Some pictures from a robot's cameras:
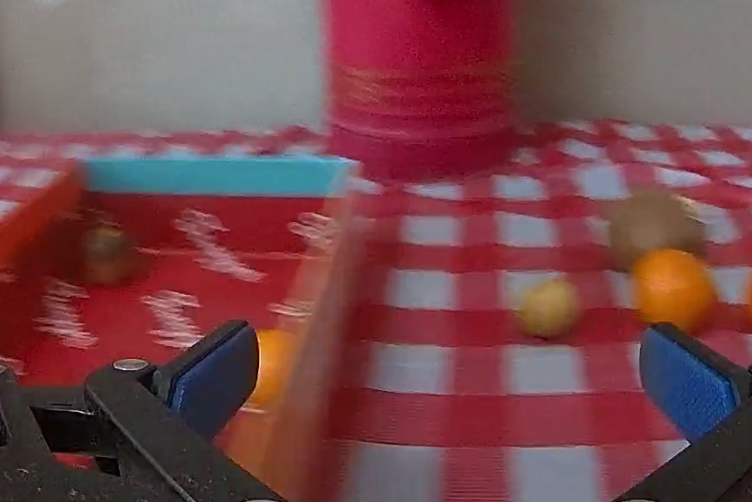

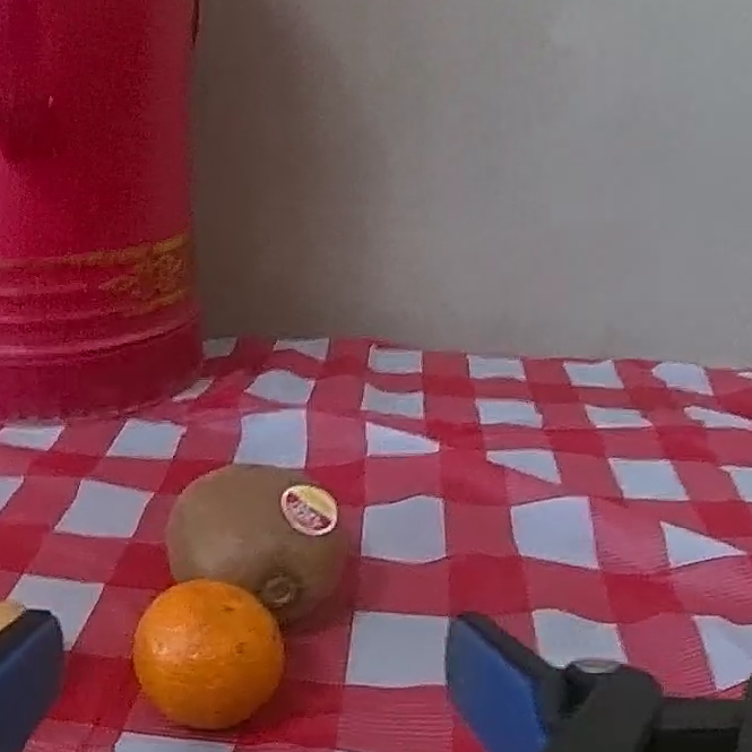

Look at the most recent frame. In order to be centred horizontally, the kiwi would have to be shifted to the right.
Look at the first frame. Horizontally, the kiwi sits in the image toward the right.
